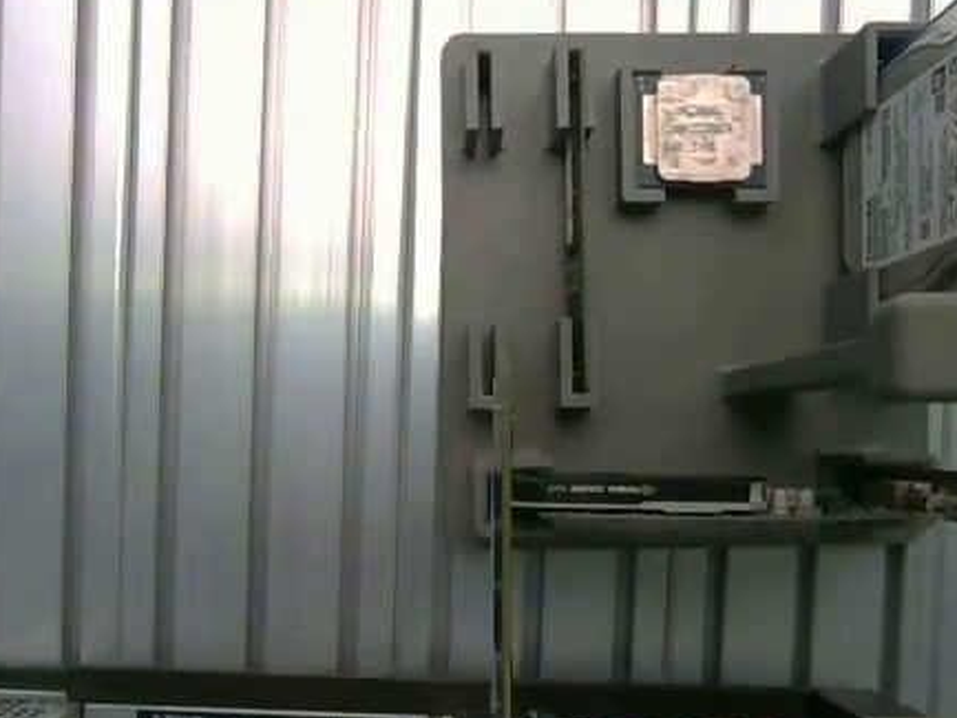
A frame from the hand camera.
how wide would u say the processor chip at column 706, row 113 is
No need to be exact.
4 cm
